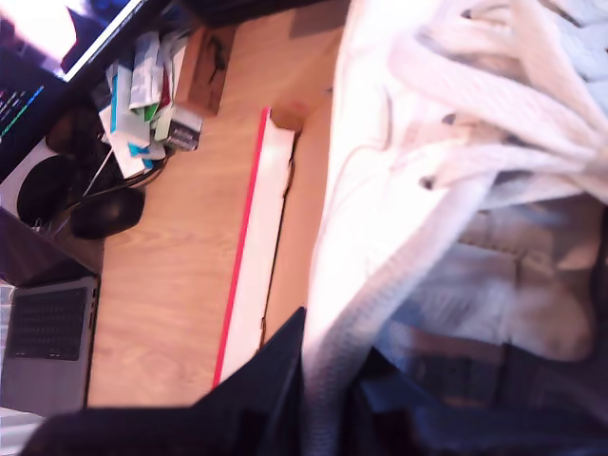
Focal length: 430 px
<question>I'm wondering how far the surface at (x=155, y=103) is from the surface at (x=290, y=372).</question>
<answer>Around 593 millimeters</answer>
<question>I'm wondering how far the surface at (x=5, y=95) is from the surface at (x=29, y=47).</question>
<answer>Around 94 millimeters</answer>
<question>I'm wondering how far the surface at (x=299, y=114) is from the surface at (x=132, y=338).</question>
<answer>Around 413 millimeters</answer>
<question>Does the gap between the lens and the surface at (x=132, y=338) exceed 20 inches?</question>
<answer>Yes</answer>
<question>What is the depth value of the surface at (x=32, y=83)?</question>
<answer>Around 590 millimeters</answer>
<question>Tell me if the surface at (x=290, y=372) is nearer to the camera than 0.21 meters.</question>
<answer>Yes</answer>
